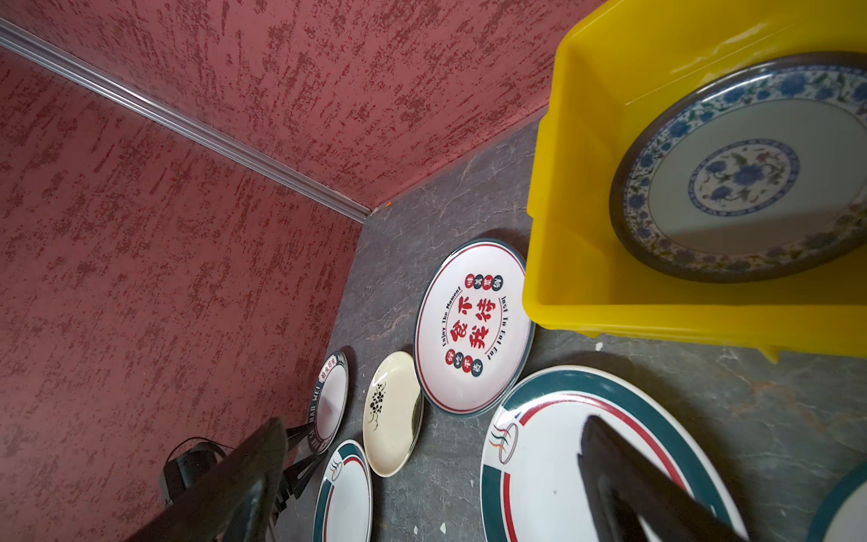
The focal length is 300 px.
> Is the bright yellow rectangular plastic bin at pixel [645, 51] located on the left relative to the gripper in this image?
No
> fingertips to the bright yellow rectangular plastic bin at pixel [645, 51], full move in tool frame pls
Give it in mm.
184mm right, then 122mm up, then 235mm forward
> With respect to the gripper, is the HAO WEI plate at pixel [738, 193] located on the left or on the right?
Right
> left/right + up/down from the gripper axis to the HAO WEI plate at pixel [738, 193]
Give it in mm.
212mm right, then 36mm up
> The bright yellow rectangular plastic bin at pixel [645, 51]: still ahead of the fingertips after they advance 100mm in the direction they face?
Yes
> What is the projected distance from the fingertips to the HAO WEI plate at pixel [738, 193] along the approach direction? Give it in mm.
138mm
